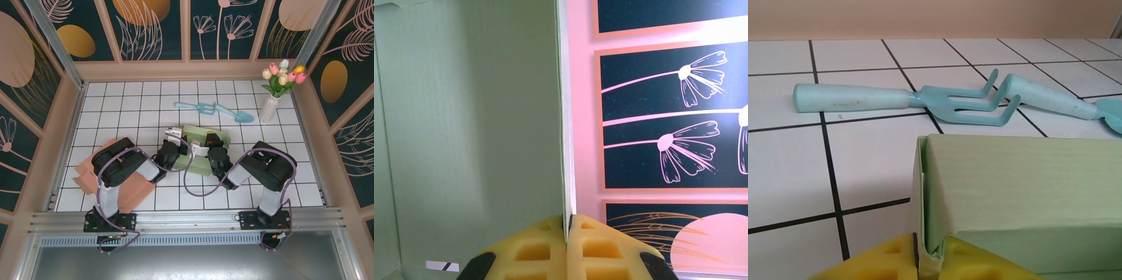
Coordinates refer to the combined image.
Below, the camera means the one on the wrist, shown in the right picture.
Operator: To line the hand up with the box @ <1043, 187>, how far left or right, and how far up or down in millimeters? Roughly is fine.
Robot: right: 33 millimeters and up: 24 millimeters
Operator: Estimate how far the fork @ <903, 99> sits to the left or right of the gripper tips. Answer in millimeters. Roughly is fine.
Robot: left: 22 millimeters
Operator: What's the range from the camera to the fork @ <903, 99> in millimeters? Roughly is fine.
Robot: 275 millimeters
